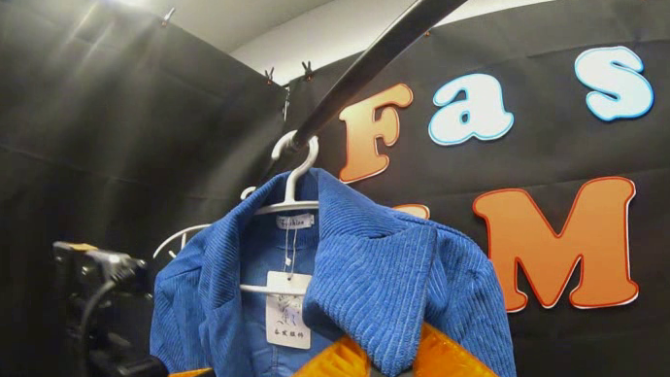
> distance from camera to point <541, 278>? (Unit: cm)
55.4 centimeters
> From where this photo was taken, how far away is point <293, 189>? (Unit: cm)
35.7 centimeters
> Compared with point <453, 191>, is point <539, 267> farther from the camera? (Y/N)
N
